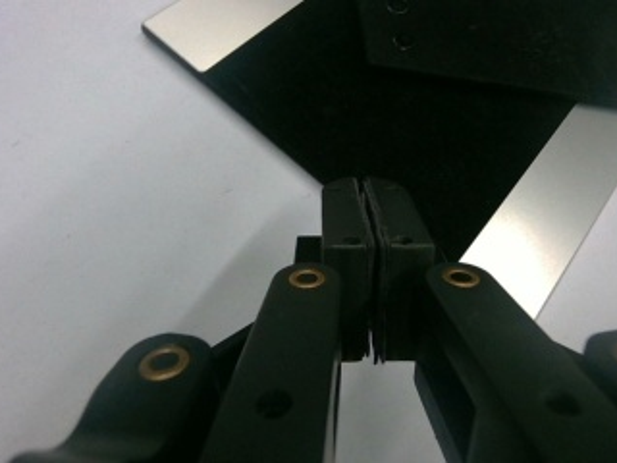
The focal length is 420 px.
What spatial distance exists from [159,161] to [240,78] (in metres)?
0.040

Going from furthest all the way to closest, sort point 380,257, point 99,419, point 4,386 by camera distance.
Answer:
point 4,386 → point 380,257 → point 99,419

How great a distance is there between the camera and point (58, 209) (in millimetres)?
120

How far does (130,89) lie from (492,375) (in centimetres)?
13.4

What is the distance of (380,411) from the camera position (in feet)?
0.359

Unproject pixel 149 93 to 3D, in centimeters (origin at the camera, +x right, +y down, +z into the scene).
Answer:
(-5.1, -4.5, 13.7)

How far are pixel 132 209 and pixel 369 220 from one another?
0.072 m

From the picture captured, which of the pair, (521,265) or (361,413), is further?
(521,265)

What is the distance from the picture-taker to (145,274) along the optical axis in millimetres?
116

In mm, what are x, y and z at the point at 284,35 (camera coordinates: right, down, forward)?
(-8, -71, 151)

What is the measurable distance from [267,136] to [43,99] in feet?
0.227

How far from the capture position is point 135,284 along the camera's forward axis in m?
0.115

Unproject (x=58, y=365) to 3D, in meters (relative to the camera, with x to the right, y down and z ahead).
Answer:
(-0.061, 0.033, 0.106)

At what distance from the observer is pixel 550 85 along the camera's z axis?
15.6cm

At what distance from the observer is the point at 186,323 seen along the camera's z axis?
0.113 m

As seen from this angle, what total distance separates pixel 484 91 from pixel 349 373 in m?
0.114

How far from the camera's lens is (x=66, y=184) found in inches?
4.85

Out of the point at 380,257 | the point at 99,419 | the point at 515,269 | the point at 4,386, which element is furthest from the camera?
the point at 515,269

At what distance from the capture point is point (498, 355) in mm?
55

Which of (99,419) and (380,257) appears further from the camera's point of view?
(380,257)

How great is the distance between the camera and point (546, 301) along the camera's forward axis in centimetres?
12.6

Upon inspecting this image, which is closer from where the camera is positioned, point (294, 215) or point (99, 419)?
point (99, 419)

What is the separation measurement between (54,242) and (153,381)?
7.9 centimetres
